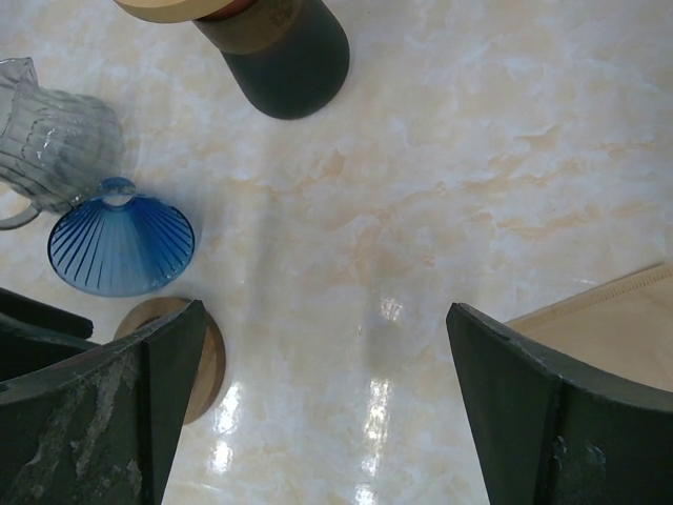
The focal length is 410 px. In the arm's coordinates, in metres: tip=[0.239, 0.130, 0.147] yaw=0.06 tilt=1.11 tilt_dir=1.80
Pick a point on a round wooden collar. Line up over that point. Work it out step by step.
Round wooden collar: pixel (208, 379)
Going straight down, the gripper lands at: (392, 326)
Error right in the image ≈ -0.134 m
Error up in the image ≈ -0.038 m
Image right, in the arm's axes = (cos(yaw), sin(yaw)) = (cos(0.06), sin(0.06)) = (0.998, 0.060)
Image up, in the arm's axes = (-sin(yaw), cos(yaw)) = (-0.060, 0.998)
Move = error right · image right + error up · image up = -0.134 · (0.998, 0.060) + (-0.038) · (-0.060, 0.998) = (-0.131, -0.046) m
Target = tip + move = (0.239, 0.130) + (-0.131, -0.046) = (0.108, 0.084) m
Distance to move = √((-0.131)² + (-0.046)²) = 0.139 m
Lined up before moving (within 0.02 m)? 0.139 ≥ 0.02, so no
